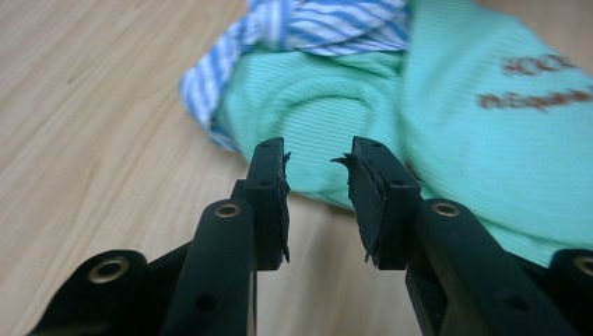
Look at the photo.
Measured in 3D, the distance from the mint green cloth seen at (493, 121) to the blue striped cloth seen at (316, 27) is 0.09 meters.
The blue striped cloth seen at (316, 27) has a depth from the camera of 0.15 meters.
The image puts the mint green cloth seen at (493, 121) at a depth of 0.13 meters.
